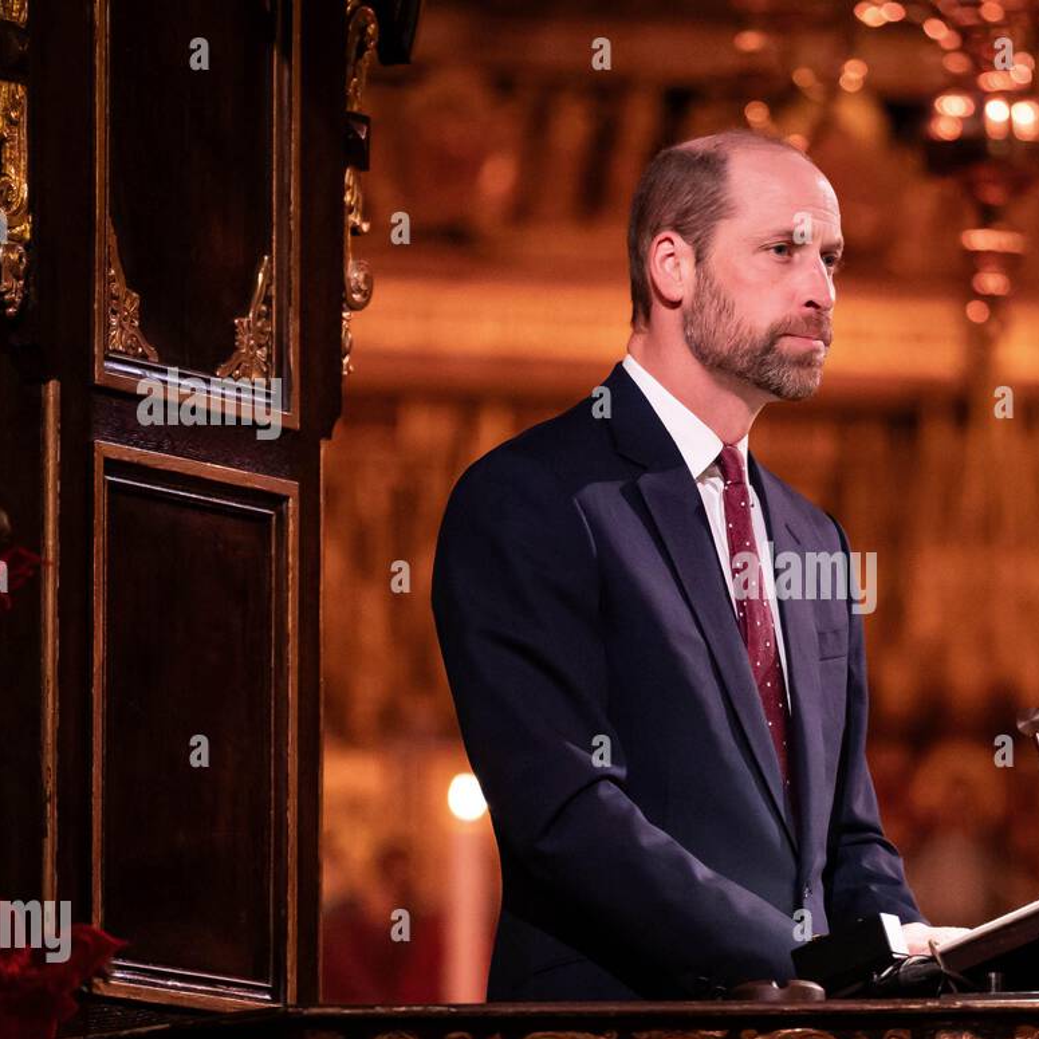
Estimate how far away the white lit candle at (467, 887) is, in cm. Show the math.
Opposite edges: (470, 773), (464, 1002)
Real size ≈ 39.9 cm
Size in the image = √((470 − 464)² + (1002 − 773)²) = 229 px
Focal length ≈ 7180 px
Distance = focal length × real size ÷ size in the image = 7180 × 39.9 ÷ 229 = 1251.0 cm
